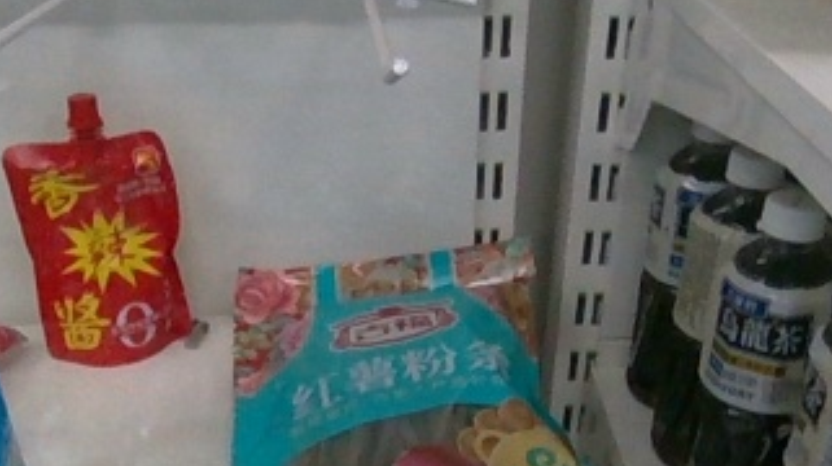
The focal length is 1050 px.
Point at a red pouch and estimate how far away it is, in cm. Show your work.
Position in the image: (97, 203)
Opposite edges: (30, 245), (176, 210)
Span in the image = √((176 - 30)² + (245 - 210)²) = 150 px
Actual span ≈ 9.1 cm
Depth = focal length · actual span / span in the image = 1050 · 9.1 / 150 = 63.7 cm
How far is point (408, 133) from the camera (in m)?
0.680
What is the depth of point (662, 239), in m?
0.668
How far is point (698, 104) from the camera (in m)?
0.519
